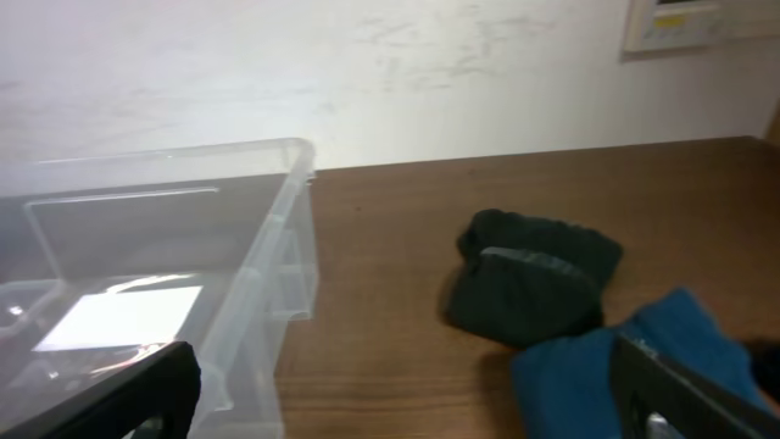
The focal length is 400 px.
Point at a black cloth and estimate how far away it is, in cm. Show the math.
Location: (540, 266)
Opposite edges: (465, 265), (600, 300)
Size in the image = sqrt((600 - 465)^2 + (300 - 265)^2) = 139 px
True size ≈ 10.7 cm
Distance from the camera = focal length * true size / size in the image = 400 * 10.7 / 139 = 30.8 cm
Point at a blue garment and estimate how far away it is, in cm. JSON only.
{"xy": [562, 367], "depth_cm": 22.2}
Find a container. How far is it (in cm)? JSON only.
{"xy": [159, 255], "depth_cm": 40.4}
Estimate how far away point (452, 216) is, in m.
0.482
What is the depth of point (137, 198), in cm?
37.1
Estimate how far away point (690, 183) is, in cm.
50.0
